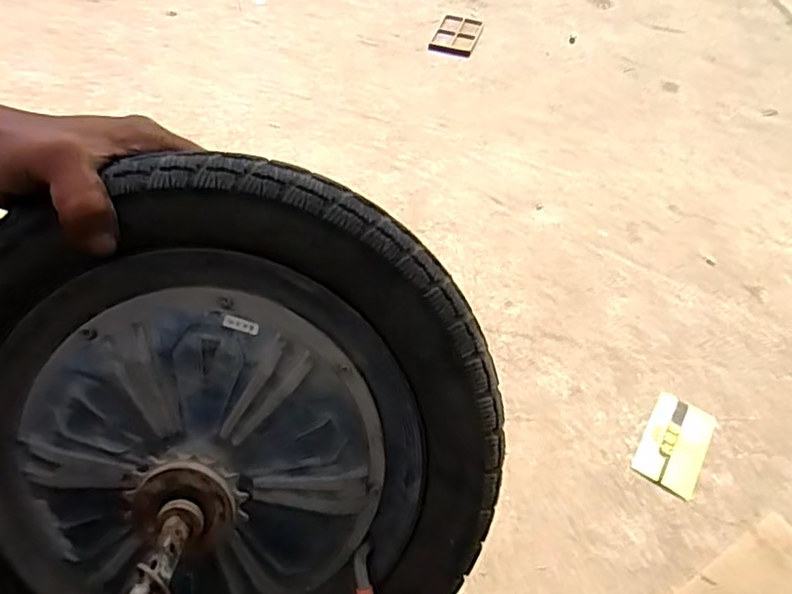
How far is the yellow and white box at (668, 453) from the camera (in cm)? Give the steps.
Opposite edges: (695, 406), (659, 486)
Real size: about 7.8 cm
Apparent size = sqrt((695 - 659)^2 + (486 - 406)^2) = 88 px
Focal length: about 620 px
Distance from the camera = focal length * real size / apparent size = 620 * 7.8 / 88 = 55.0 cm
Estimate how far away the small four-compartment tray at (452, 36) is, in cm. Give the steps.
Opposite edges: (435, 31), (478, 40)
Real size: about 6.8 cm
Apparent size = sqrt((478 - 435)^2 + (40 - 31)^2) = 44 px
Distance from the camera = focal length * real size / apparent size = 620 * 6.8 / 44 = 95.8 cm
